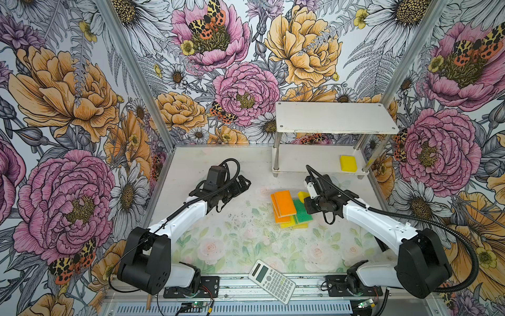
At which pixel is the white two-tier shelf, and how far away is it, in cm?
(290, 158), 108.2 cm
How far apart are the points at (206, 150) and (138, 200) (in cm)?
46.1
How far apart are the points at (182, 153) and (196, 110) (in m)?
0.28
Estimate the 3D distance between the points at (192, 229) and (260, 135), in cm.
65.8
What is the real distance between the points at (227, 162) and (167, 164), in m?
0.61
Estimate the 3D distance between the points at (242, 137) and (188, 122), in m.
0.33
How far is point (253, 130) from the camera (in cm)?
120.2
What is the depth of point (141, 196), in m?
0.97
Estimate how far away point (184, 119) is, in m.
1.15
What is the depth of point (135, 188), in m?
0.93
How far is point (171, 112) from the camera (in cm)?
110.7
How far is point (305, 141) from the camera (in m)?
1.28
